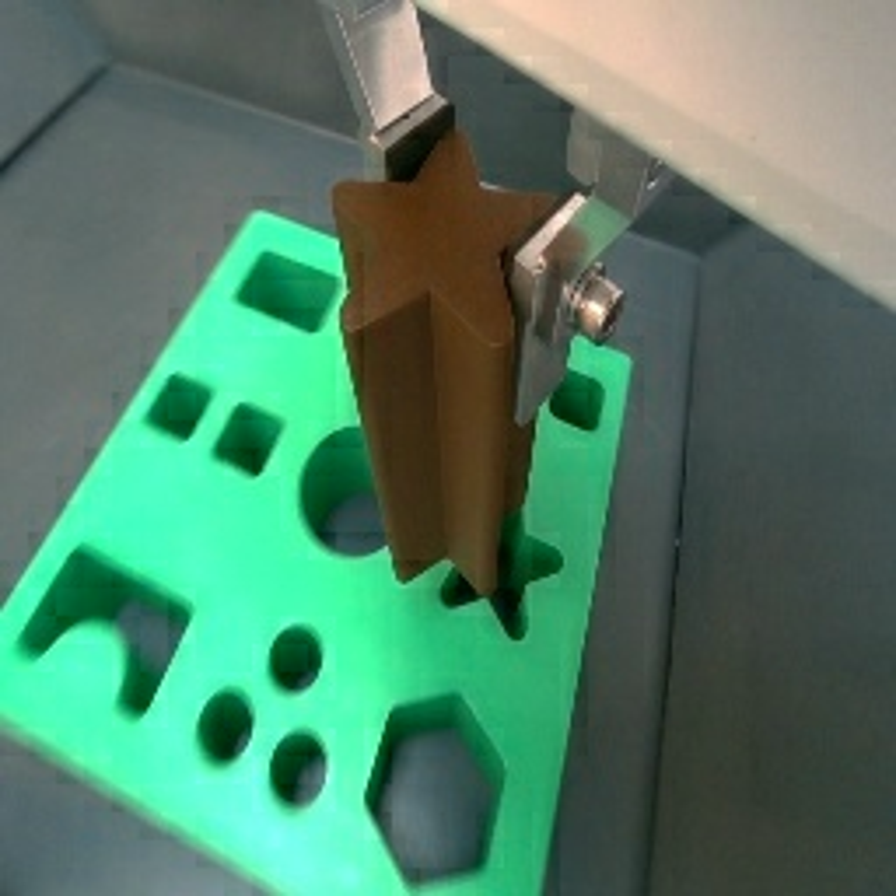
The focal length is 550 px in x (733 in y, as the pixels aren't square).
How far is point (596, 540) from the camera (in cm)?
24.7
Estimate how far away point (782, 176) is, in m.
0.068
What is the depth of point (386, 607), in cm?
23.0
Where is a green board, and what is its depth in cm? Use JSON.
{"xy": [267, 712], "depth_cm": 21.0}
